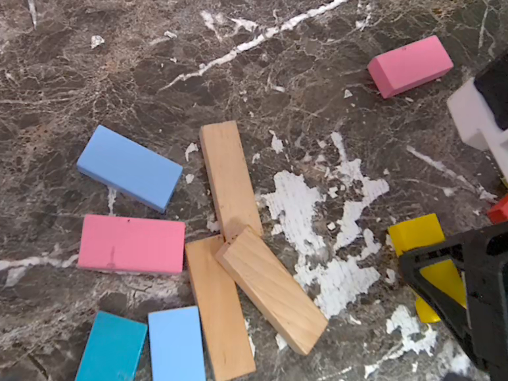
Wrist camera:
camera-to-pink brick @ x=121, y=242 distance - 26.2cm
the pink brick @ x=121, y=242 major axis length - 6.0cm
